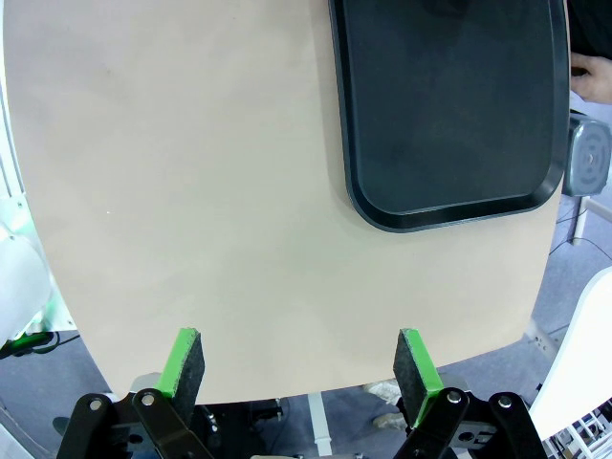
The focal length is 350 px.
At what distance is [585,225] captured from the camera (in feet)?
4.723

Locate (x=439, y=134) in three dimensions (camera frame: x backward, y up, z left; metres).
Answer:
(-0.293, 0.096, -0.122)

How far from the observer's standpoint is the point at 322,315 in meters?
0.364

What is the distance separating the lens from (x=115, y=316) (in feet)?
1.096

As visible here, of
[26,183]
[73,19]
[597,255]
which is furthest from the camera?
[597,255]

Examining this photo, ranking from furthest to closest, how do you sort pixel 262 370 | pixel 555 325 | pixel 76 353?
pixel 555 325
pixel 76 353
pixel 262 370

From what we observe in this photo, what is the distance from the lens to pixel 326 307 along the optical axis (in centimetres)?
36.1

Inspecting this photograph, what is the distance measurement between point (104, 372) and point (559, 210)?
183.6 cm

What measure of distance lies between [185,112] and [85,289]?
21.8 centimetres

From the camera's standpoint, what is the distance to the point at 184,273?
32.3 cm

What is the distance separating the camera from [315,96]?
27.0 cm

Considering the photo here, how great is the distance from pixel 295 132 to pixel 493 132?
0.645ft

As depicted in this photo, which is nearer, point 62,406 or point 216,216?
point 216,216

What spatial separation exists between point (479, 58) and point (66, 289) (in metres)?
0.485

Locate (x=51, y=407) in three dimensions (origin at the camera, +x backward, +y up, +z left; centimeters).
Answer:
(-157.5, -108.8, 164.8)

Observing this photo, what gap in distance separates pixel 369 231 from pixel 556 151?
0.795 ft

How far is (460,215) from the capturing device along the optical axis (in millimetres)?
321

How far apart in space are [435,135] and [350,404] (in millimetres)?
1743

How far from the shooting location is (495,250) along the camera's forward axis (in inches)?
14.23

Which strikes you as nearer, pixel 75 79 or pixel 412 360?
pixel 412 360

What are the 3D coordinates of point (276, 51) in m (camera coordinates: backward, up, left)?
(-0.250, 0.151, 0.025)

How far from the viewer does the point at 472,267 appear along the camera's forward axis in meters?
0.367
